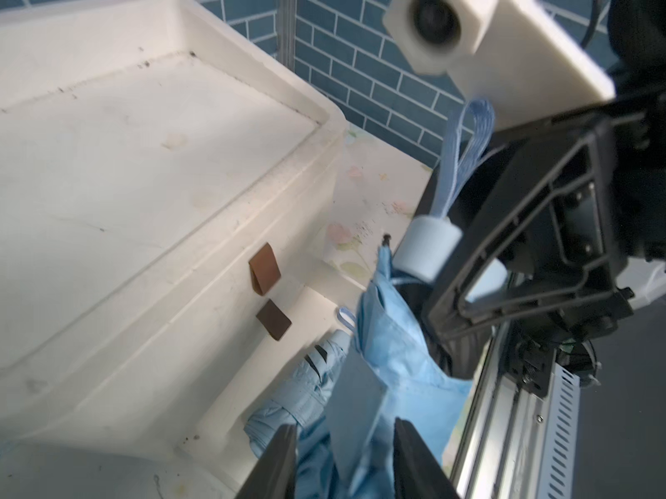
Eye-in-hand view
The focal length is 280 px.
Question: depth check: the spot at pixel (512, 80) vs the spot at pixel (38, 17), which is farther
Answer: spot at pixel (38, 17)

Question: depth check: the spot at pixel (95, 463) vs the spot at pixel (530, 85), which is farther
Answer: spot at pixel (95, 463)

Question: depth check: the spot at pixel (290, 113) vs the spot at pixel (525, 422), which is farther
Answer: spot at pixel (525, 422)

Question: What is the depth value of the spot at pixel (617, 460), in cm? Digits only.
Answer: 35.1

